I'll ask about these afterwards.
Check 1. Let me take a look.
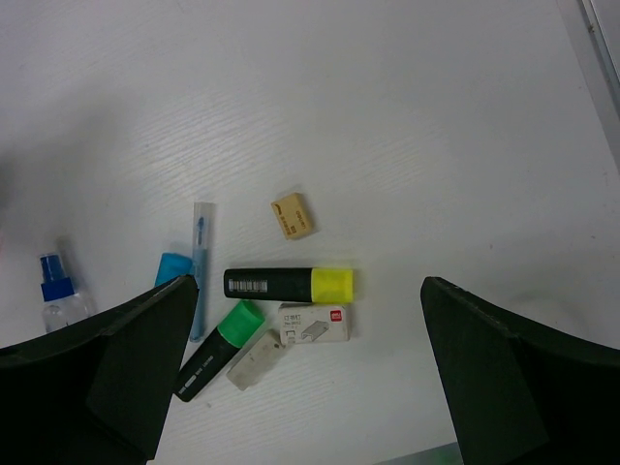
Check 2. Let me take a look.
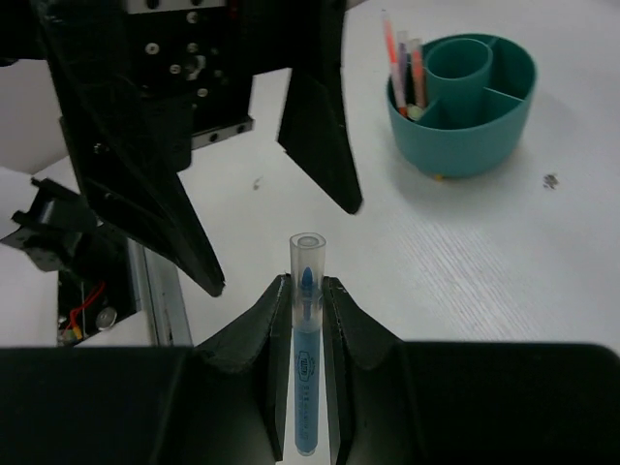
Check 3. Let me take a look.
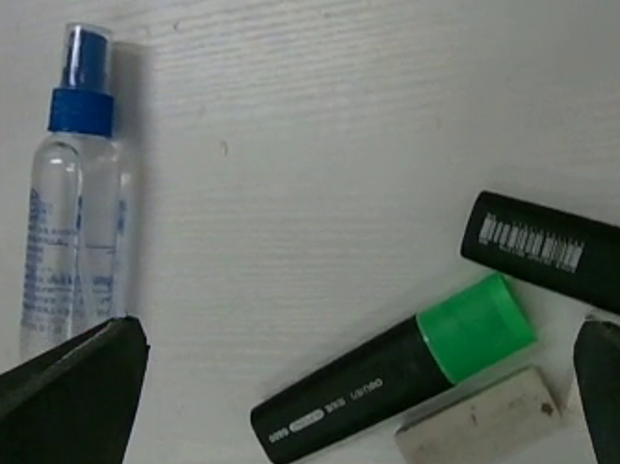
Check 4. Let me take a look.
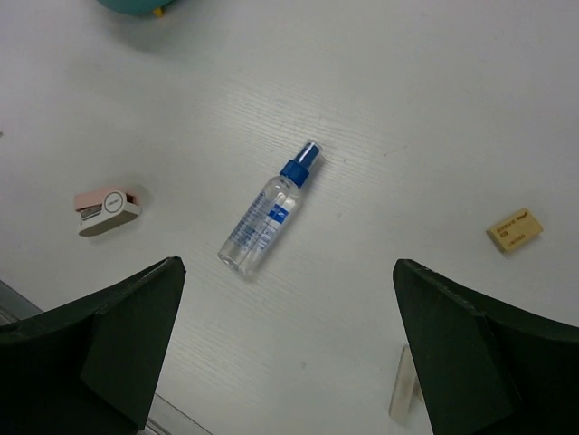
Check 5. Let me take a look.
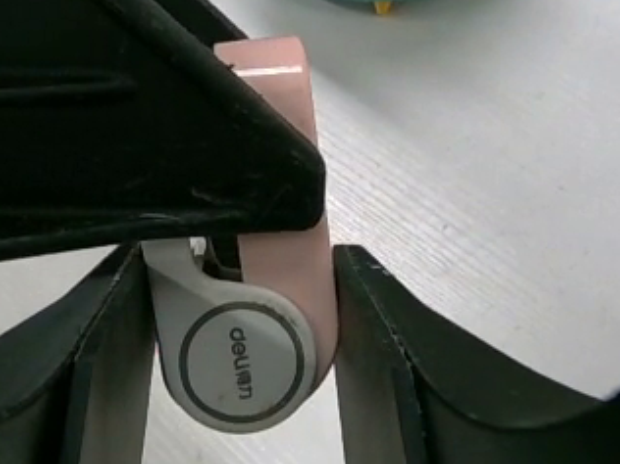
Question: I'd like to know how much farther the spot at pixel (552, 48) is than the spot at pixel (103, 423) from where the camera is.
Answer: About 27.8 cm.

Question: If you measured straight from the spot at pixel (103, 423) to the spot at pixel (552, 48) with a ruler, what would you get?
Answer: About 33.2 cm.

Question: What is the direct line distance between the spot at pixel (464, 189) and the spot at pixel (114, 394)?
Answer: About 26.7 cm.

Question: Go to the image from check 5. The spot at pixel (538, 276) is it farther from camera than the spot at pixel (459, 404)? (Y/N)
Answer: Y.

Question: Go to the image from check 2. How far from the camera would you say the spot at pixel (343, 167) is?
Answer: About 21.5 cm.

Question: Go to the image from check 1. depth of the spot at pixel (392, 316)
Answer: About 30.4 cm.

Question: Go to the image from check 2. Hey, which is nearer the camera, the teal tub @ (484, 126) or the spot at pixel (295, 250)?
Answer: The spot at pixel (295, 250).

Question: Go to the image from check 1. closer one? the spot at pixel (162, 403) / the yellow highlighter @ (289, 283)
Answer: The spot at pixel (162, 403).

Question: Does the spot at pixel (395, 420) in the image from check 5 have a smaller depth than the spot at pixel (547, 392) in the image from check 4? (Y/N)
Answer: N.

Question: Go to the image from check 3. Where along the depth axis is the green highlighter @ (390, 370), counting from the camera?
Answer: About 24.2 cm.

